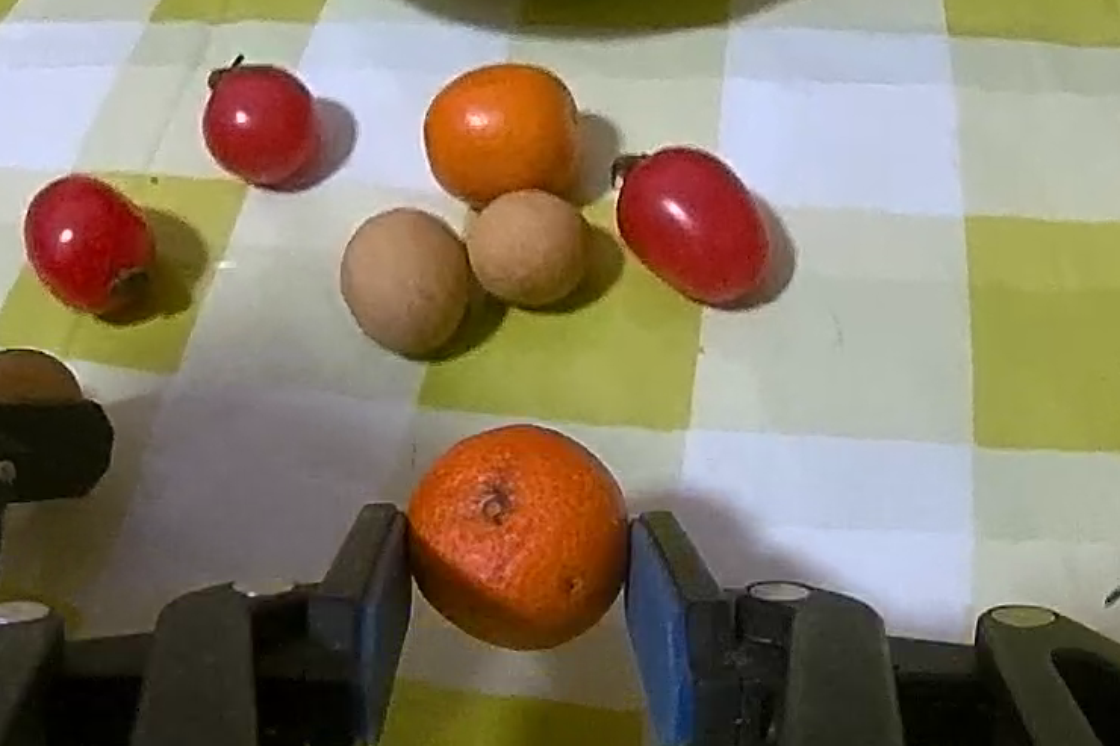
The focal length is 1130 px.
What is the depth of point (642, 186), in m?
0.232
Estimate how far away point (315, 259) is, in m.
0.259
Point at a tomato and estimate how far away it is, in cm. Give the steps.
Pixel: (692, 217)
Edge pixels: (630, 160), (757, 288)
Size in pixels = √((757 − 630)² + (288 − 160)²) = 180 px
Actual size ≈ 3.7 cm
Distance = focal length × actual size / size in pixels = 1130 × 3.7 / 180 = 23.2 cm
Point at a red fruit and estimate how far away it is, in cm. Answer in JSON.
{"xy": [87, 238], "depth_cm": 24.1}
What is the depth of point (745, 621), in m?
0.102
